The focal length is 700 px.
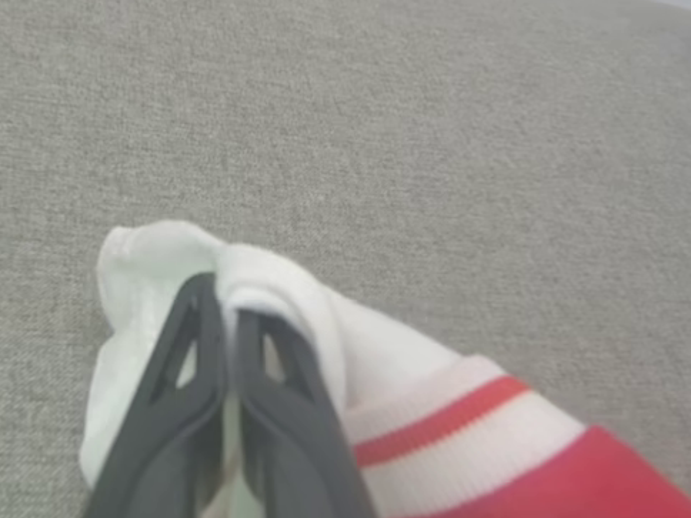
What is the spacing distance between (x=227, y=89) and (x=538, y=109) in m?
0.137

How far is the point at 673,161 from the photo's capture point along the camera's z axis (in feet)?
1.025

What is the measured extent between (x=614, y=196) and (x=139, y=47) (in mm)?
186

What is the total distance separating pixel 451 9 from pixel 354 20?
0.204 ft

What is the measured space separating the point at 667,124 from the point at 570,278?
135 mm

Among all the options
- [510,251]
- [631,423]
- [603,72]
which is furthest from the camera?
[603,72]

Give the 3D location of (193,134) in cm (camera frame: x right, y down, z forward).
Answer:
(-4.9, -4.1, 22.2)

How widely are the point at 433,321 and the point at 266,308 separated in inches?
4.86

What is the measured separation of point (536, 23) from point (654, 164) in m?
0.101

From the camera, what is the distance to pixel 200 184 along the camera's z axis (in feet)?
0.688

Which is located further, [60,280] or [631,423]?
[631,423]

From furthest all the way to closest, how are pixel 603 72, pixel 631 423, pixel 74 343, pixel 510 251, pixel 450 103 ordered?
pixel 603 72 > pixel 450 103 > pixel 510 251 > pixel 631 423 > pixel 74 343

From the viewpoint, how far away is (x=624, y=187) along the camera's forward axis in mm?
286

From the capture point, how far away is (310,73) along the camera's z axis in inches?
10.44

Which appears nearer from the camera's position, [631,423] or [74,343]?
[74,343]

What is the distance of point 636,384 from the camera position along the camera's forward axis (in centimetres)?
22.1

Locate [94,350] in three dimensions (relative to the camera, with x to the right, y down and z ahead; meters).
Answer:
(-0.061, 0.022, 0.165)

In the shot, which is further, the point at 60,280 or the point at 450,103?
the point at 450,103

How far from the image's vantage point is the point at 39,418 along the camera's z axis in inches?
5.91

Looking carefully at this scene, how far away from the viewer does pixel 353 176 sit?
0.772 feet

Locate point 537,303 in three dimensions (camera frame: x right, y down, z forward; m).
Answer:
(0.059, 0.013, 0.228)

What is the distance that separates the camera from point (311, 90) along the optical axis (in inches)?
10.19

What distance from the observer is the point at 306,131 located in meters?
0.242
